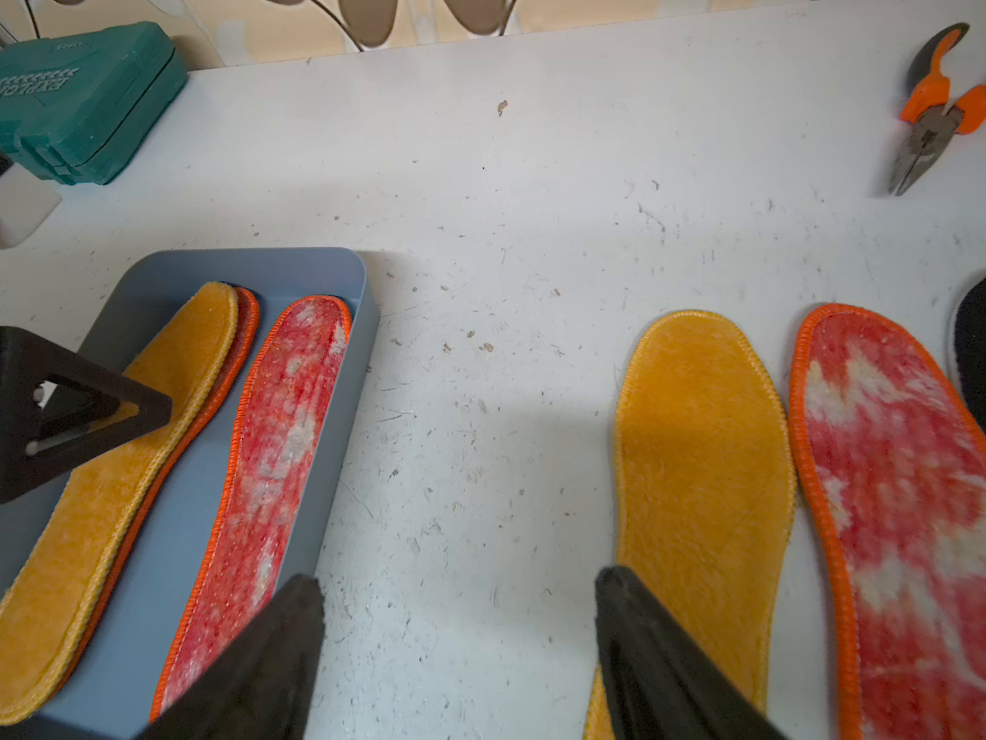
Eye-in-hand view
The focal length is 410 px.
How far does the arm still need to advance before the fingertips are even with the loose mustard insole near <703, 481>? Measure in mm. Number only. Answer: 91
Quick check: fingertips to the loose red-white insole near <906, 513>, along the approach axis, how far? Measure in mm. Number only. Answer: 68
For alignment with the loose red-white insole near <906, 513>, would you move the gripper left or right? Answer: right
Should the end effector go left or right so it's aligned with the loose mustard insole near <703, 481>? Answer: right
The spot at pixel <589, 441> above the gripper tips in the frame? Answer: yes
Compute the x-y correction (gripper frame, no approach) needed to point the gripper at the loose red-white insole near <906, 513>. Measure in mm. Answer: right 190; down 43
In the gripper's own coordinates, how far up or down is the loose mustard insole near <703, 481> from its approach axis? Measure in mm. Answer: down 47
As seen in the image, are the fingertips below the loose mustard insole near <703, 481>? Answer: yes
